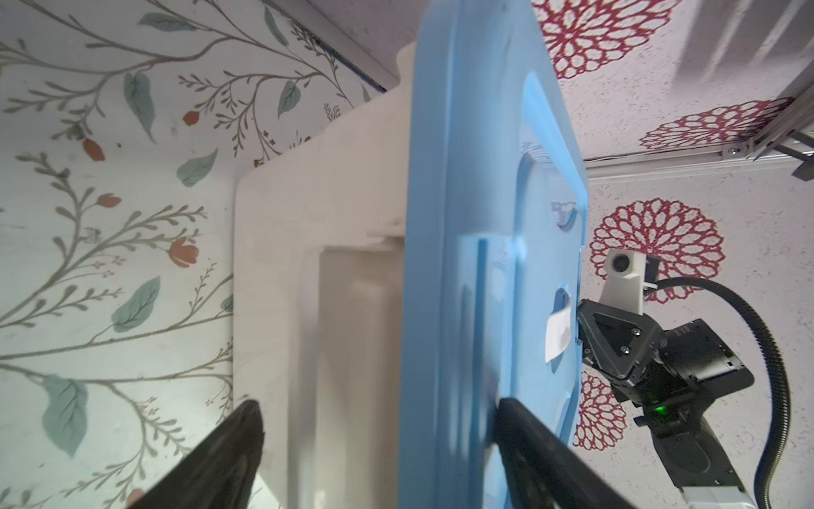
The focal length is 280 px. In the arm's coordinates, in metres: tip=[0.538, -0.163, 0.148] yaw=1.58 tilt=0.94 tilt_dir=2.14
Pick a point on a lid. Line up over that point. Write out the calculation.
Lid: pixel (463, 177)
Going straight down, the gripper lands at: (380, 417)
Error right in the picture ~ -0.004 m
Error up in the picture ~ 0.068 m
Picture right, in the arm's axes = (cos(yaw), sin(yaw)) = (cos(1.58), sin(1.58)) = (-0.009, 1.000)
Picture up, in the arm's axes = (-sin(yaw), cos(yaw)) = (-1.000, -0.009)
Move = error right * picture right + error up * picture up = -0.004 * (-0.009, 1.000) + 0.068 * (-1.000, -0.009) = (-0.068, -0.005) m
New position = tip + move = (0.538, -0.163) + (-0.068, -0.005) = (0.470, -0.168) m
Length of the move = sqrt((-0.068)**2 + (-0.005)**2) = 0.068 m
Lined up to begin with (within 0.02 m)? 0.068 >= 0.02, so no
